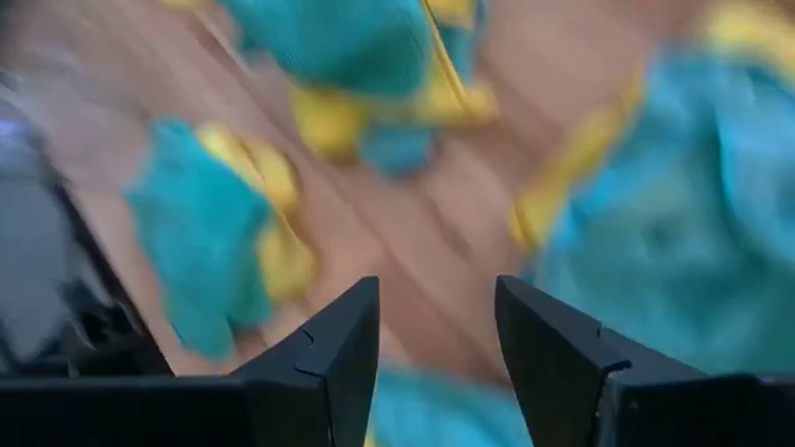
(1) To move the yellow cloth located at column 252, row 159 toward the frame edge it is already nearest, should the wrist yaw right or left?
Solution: right
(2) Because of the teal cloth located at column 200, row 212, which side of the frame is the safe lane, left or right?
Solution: right
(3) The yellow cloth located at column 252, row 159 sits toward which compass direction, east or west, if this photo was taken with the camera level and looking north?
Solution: west
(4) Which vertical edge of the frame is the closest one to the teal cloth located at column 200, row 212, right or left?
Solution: left
